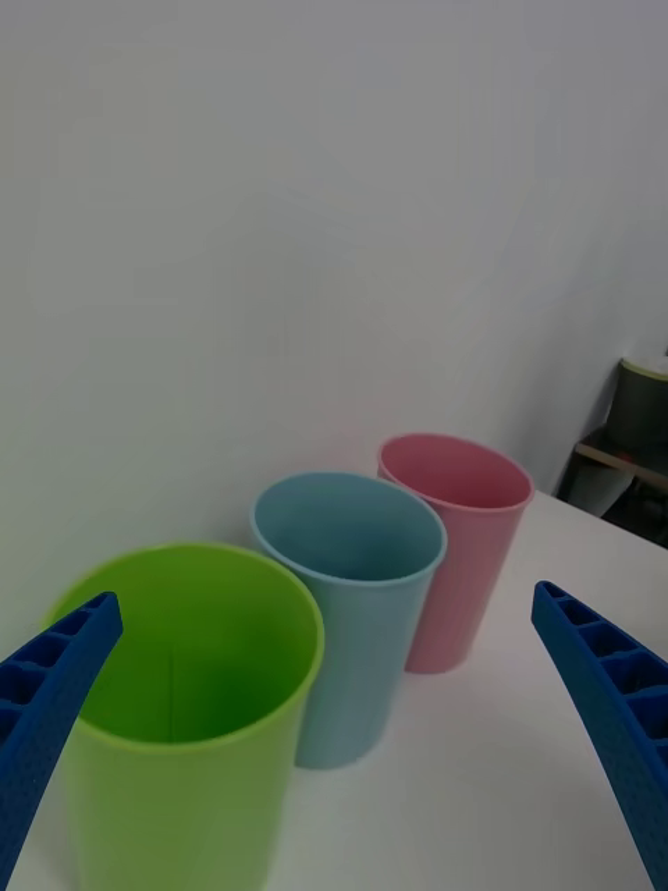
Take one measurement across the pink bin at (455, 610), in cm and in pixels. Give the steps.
Real size: about 21.8 cm
Opposite edges: (450, 437), (477, 628)
Apparent size = sqrt((477 - 450)^2 + (628 - 437)^2) = 193 px
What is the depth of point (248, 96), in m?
0.416
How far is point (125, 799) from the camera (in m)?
0.278
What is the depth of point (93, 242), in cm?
37.6
